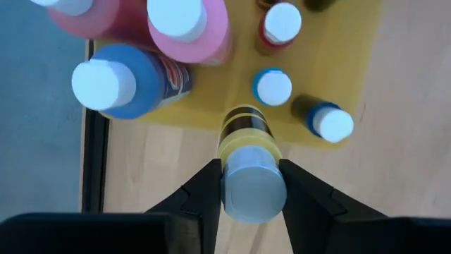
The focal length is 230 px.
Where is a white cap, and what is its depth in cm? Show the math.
Position in the image: (103, 81)
Edges: (103, 60), (103, 109)
Apparent span = 109 - 60 = 49 px
True span ≈ 2.8 cm
Distance from the camera = focal length · true span / apparent span = 230 · 2.8 / 49 = 13.1 cm
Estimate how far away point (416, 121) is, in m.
0.276
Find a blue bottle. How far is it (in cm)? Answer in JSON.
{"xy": [130, 80], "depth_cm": 14.0}
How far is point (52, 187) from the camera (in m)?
1.174
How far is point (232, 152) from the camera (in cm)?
10.4
